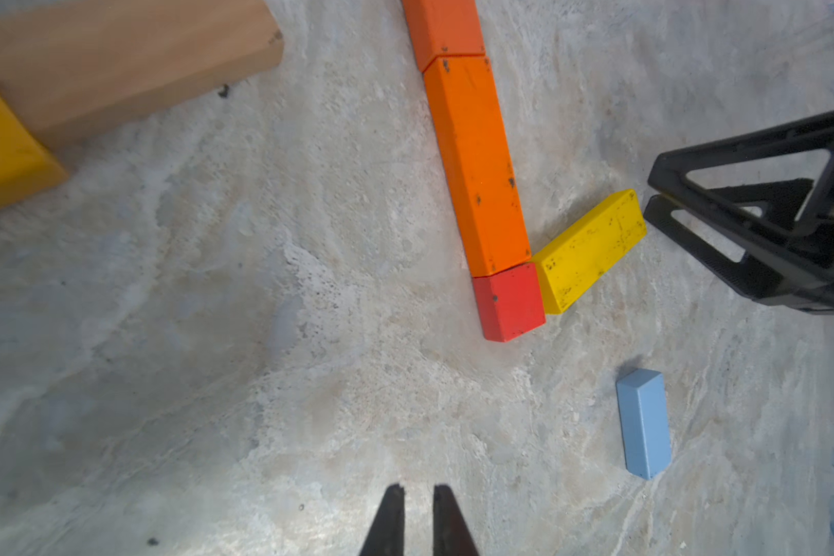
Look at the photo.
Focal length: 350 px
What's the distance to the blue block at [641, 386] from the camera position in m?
0.217 m.

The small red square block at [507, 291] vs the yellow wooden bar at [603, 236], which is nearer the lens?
The small red square block.

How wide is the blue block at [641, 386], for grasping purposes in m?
0.031 m.

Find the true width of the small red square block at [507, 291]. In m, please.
0.032 m.

